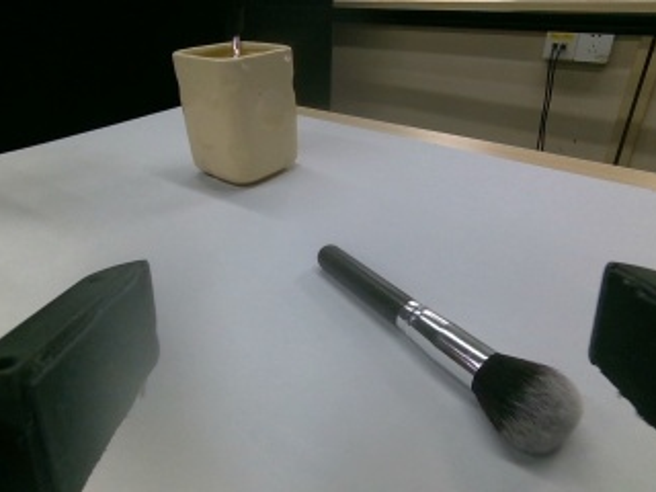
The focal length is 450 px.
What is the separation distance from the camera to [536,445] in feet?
0.54

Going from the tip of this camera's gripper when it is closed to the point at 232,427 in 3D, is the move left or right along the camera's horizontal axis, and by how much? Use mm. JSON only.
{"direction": "left", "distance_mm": 50}

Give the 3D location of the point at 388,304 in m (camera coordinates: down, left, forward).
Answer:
(0.030, -0.032, 0.232)

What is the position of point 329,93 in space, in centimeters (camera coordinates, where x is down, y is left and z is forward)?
(-49.8, -0.4, 145.1)

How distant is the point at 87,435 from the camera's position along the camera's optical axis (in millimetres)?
66

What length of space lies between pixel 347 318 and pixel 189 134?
0.25 metres

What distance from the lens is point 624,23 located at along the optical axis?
101.1cm

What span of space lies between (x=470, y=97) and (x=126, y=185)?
130.6 centimetres

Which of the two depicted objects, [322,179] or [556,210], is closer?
[556,210]

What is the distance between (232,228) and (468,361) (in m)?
0.20

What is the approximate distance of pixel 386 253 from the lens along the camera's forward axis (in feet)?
0.98

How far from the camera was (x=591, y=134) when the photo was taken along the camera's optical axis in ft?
4.29

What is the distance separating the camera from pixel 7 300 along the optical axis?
27.1cm

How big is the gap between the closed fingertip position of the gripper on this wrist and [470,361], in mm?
106

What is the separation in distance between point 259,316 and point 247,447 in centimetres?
8.1

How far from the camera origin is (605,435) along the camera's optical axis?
17.6cm

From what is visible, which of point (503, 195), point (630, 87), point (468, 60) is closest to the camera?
point (503, 195)

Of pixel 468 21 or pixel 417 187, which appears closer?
pixel 417 187

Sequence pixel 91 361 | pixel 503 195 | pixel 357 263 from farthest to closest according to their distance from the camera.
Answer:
1. pixel 503 195
2. pixel 357 263
3. pixel 91 361

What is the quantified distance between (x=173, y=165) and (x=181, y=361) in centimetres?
28.5

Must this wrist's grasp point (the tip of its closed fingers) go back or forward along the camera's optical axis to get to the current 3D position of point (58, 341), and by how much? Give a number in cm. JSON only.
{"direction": "back", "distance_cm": 5.2}

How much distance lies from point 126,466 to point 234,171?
0.860 feet

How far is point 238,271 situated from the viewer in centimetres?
28.6

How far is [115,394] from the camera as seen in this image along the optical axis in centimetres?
7.3

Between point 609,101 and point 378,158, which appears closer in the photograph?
point 378,158

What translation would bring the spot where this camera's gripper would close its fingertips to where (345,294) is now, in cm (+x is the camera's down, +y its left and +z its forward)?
(2.2, -0.1, 15.0)

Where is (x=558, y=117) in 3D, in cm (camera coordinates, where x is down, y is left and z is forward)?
(-38.8, -69.7, 133.3)
